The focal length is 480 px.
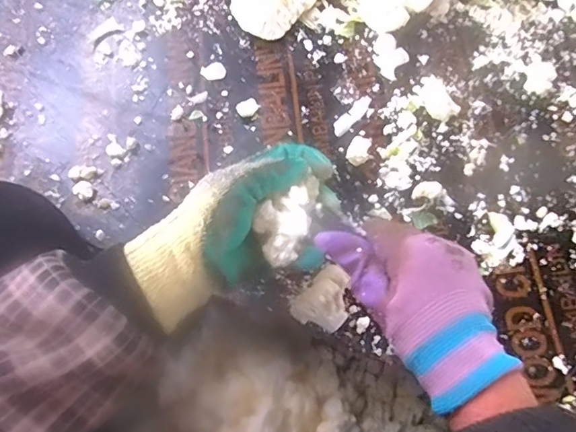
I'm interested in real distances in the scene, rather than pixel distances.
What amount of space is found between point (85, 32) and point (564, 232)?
1.808ft

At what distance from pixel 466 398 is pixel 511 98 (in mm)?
344

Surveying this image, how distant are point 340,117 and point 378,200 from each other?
3.90 inches

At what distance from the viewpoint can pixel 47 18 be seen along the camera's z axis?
567 mm

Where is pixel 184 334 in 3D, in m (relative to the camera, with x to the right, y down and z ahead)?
(-0.131, 0.150, 0.607)

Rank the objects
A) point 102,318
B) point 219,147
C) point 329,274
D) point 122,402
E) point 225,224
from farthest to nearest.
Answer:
point 122,402 → point 219,147 → point 329,274 → point 225,224 → point 102,318

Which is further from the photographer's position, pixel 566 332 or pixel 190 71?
pixel 190 71

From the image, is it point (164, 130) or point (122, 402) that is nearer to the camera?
point (164, 130)

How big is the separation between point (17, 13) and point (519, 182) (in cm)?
59.6

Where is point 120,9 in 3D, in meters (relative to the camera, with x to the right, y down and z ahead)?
(-0.195, -0.240, 0.558)

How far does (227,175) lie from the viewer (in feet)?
1.122

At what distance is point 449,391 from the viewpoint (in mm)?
293

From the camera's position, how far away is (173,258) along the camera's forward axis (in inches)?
12.86

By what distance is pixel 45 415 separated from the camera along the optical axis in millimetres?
297

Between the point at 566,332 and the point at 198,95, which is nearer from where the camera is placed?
the point at 566,332

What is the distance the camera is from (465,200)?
46.0 centimetres

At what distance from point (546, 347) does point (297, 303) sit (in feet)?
0.713

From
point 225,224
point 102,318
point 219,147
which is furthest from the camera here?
point 219,147

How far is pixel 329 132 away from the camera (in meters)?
0.492

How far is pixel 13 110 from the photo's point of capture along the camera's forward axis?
0.521 m

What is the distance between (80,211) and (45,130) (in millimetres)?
106

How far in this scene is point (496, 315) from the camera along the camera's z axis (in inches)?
16.78

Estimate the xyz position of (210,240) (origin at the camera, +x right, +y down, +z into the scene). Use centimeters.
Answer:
(-5.3, 1.7, 32.8)
